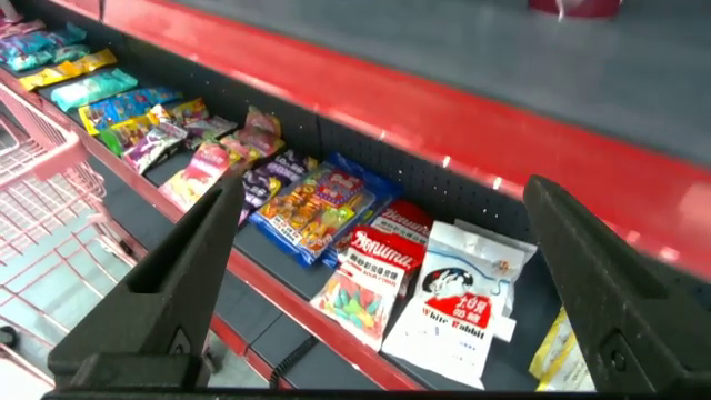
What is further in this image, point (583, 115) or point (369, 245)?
point (369, 245)

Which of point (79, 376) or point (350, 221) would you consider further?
point (350, 221)

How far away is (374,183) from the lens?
2.351 ft

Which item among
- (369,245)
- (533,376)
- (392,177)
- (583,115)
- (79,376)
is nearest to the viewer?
(79,376)

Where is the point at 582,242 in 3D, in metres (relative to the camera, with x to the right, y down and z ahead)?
(0.058, 0.011, 0.093)

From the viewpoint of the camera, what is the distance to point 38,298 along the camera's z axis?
44.90 inches

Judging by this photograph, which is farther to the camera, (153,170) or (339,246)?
(153,170)

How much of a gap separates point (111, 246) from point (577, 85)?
50.16 inches

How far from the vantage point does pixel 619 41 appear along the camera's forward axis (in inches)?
9.60

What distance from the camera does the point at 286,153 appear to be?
2.715 ft

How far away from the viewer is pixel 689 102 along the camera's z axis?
0.596 ft

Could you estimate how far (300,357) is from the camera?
906mm

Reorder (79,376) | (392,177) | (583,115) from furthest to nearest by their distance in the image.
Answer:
1. (392,177)
2. (583,115)
3. (79,376)

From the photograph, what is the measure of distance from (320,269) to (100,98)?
88.5 centimetres

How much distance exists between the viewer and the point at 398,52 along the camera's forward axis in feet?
0.73

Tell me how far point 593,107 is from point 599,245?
0.11m

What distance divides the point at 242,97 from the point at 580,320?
915 mm

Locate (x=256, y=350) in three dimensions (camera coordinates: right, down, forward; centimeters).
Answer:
(-25.0, 38.5, 92.3)

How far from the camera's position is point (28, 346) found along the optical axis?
1.04 metres

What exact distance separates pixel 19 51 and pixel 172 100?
730 mm

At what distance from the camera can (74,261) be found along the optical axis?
121.0 cm

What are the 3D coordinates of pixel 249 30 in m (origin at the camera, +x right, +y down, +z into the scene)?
(-0.076, -0.121, 0.264)

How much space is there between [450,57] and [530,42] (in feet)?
0.22
